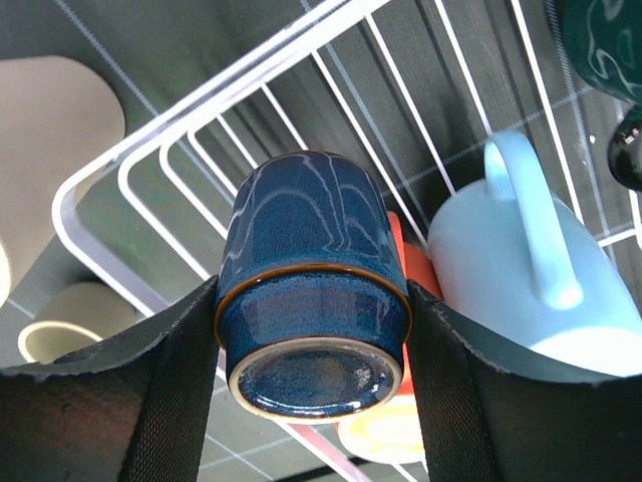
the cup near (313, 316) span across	6 centimeters.
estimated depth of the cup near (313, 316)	10 centimeters.
